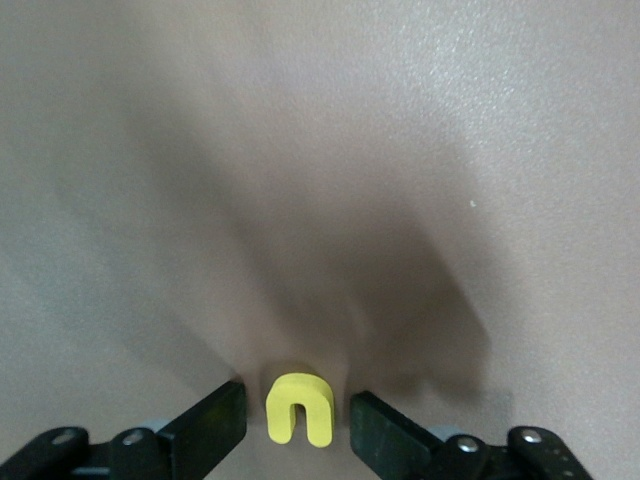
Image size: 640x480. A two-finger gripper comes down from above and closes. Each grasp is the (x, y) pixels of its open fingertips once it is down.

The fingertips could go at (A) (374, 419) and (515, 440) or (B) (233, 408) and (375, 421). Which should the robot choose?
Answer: B

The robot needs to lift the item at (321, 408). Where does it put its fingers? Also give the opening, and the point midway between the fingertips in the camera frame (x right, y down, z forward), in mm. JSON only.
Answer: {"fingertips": [[240, 401], [366, 412]], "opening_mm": 46, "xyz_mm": [-8, 58, 139]}

